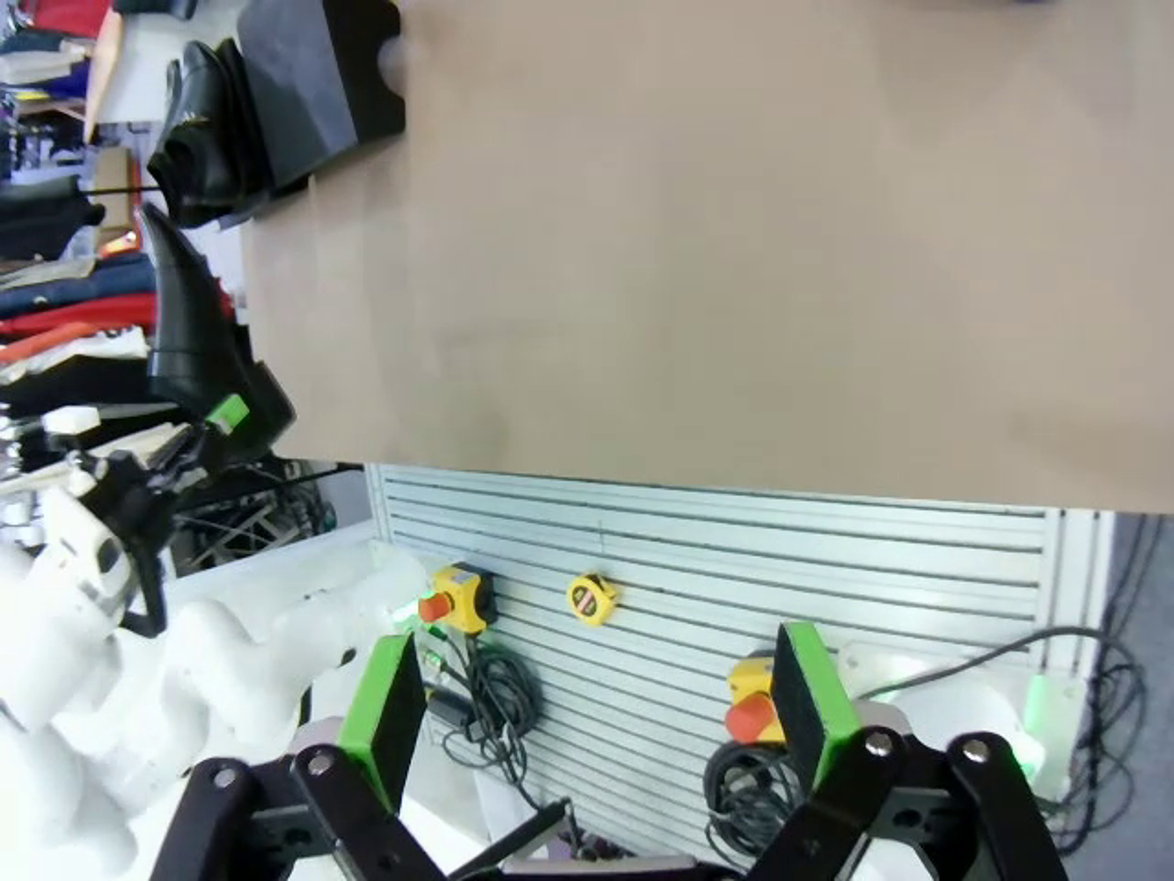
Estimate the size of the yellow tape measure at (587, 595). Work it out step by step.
Actual span ≈ 5.8 cm
Opposite edges: (571, 582), (608, 613)
Span in pixels = √((608 − 571)² + (613 − 582)²) = 48 px
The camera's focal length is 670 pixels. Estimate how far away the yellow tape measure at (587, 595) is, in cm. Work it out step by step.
Depth = focal length × actual span / span in pixels = 670 × 5.8 / 48 = 81.0 cm
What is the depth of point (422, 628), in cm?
97.5
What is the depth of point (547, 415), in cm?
58.8
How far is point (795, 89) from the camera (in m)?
0.38
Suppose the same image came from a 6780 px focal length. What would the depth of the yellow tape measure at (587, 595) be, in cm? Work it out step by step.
Depth = focal length × actual span / span in pixels = 6780 × 5.8 / 48 = 819.2 cm
